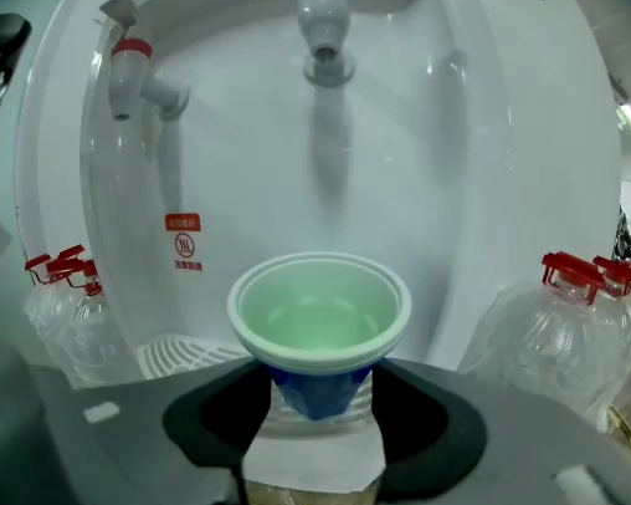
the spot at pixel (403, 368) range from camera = 2.5 in
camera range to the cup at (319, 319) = 3.7 in
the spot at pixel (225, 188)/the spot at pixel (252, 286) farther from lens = The spot at pixel (225, 188)
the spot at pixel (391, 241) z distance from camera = 4.5 in
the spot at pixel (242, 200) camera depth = 4.7 in
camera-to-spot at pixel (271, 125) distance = 4.1 in
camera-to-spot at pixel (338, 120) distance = 3.9 in
